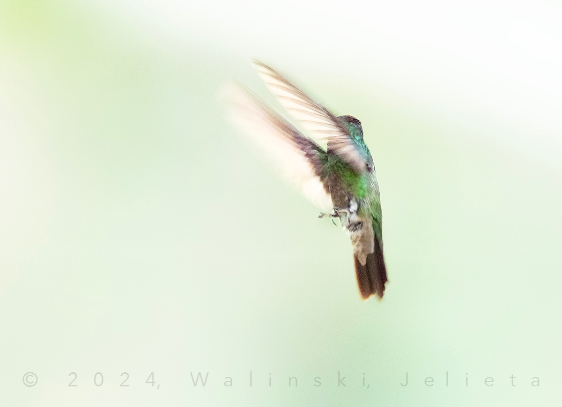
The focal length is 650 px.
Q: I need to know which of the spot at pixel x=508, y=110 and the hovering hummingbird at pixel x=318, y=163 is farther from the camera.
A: the spot at pixel x=508, y=110
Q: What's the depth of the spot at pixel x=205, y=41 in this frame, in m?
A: approx. 0.285m
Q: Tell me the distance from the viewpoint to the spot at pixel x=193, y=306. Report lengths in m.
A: approx. 0.271m
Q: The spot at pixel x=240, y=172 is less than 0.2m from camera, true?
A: no
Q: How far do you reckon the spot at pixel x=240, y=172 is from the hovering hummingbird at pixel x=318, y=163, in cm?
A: approx. 5.0cm
